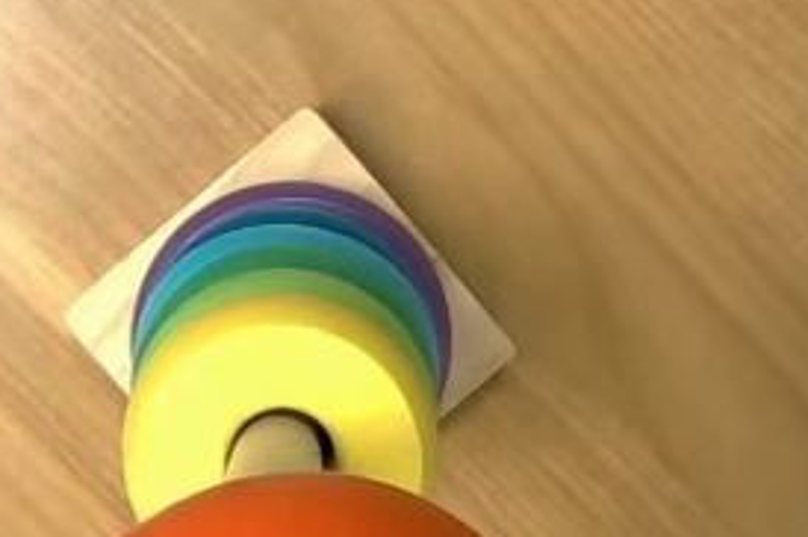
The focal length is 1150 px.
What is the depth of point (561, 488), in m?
0.316
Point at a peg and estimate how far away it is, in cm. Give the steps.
Location: (275, 447)
Edge pixels: (232, 447), (320, 440)
Size in the image = √((320 − 232)² + (447 − 440)²) = 88 px
True size ≈ 1.3 cm
Depth = focal length × true size / size in the image = 1150 × 1.3 / 88 = 17.0 cm
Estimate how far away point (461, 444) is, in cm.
31.5
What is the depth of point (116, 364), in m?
0.292
